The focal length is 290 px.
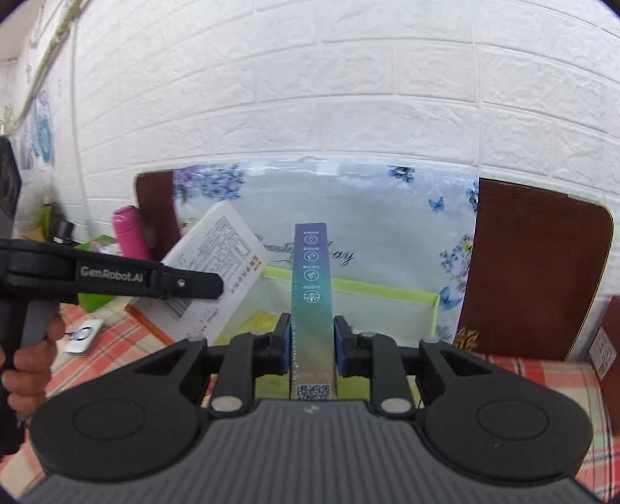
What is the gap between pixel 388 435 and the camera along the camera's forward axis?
0.046 m

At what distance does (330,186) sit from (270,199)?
93mm

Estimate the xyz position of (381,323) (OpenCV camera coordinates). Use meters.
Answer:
(0.102, 0.104, 0.396)

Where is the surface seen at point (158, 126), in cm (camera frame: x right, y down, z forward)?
(-30.1, -24.4, 47.4)

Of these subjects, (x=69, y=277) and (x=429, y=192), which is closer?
(x=69, y=277)

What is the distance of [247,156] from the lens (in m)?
0.419

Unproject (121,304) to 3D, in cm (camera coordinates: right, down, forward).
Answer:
(-41.3, 11.6, 52.2)

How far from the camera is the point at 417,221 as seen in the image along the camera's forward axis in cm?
32.8

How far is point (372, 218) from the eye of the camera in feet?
1.153

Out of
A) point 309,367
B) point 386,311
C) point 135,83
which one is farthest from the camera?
point 135,83

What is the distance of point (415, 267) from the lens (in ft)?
1.154

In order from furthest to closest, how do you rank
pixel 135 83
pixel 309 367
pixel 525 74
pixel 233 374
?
pixel 135 83, pixel 525 74, pixel 309 367, pixel 233 374

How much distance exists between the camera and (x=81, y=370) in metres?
0.336

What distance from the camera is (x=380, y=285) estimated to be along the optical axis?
0.378m

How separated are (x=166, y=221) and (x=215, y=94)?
273 millimetres

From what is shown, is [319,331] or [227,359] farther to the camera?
[319,331]

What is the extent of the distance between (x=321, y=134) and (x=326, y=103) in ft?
0.140

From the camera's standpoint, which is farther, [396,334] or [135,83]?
[135,83]

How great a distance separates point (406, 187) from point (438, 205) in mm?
43

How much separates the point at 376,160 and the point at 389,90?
92 mm

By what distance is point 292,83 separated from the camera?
1.131ft

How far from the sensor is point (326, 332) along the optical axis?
0.117 m

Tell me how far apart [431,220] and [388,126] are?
0.412ft
